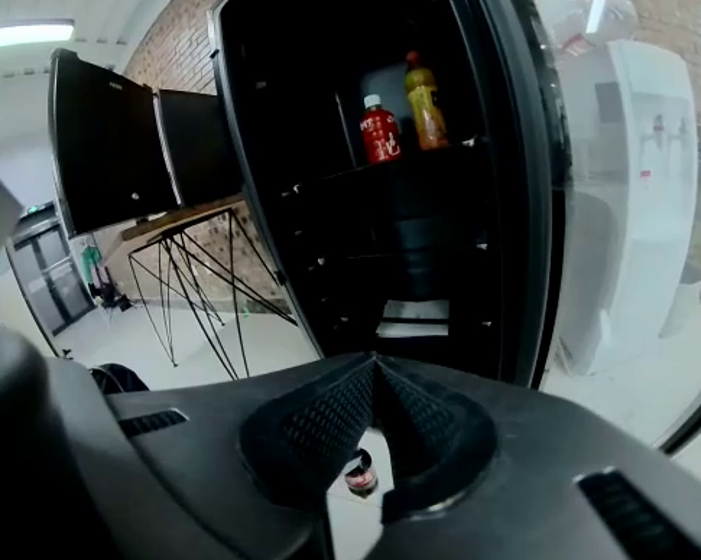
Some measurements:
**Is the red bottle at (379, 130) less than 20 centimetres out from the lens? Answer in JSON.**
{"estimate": false}

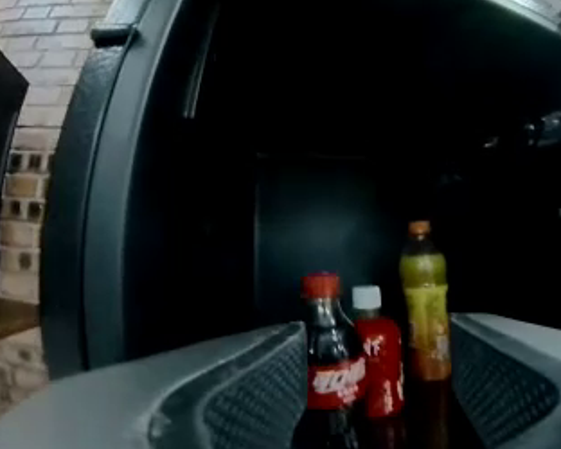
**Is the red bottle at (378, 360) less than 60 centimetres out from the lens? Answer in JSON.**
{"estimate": true}

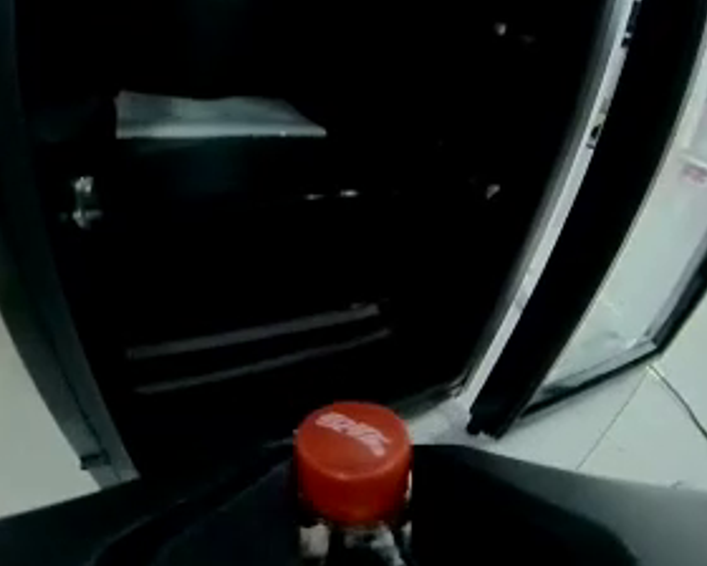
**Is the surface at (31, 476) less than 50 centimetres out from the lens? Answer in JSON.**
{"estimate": true}

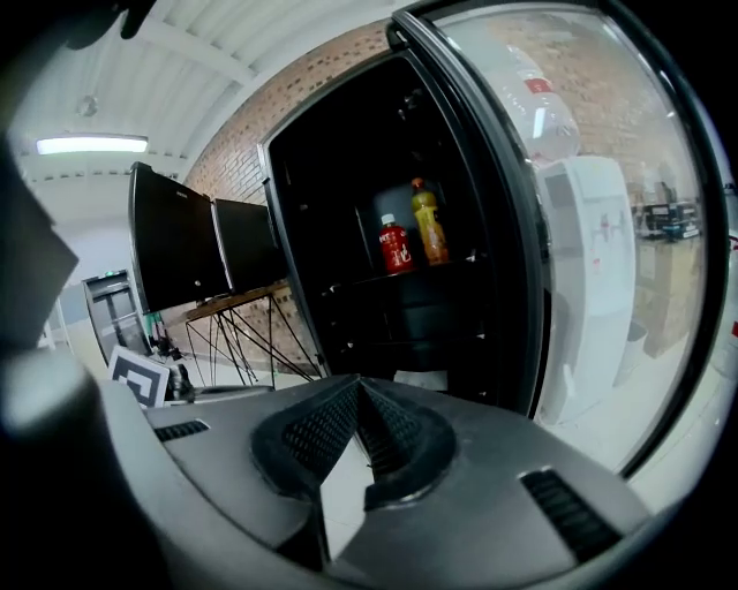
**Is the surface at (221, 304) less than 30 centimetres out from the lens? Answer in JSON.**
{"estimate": false}

